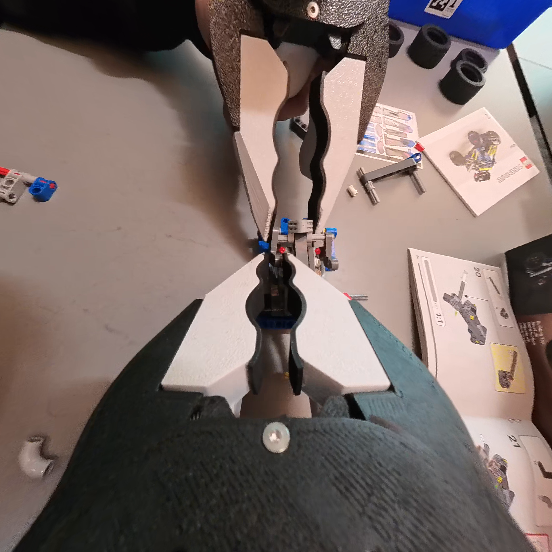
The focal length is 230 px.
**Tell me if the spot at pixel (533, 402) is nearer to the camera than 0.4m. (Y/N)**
Y.

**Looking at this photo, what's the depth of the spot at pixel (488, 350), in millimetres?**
190mm.

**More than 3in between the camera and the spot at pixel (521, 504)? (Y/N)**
Y.

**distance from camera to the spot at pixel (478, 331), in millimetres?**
195mm.

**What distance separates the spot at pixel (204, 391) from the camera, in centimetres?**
6.3cm.

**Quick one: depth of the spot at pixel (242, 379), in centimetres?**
6.9cm.

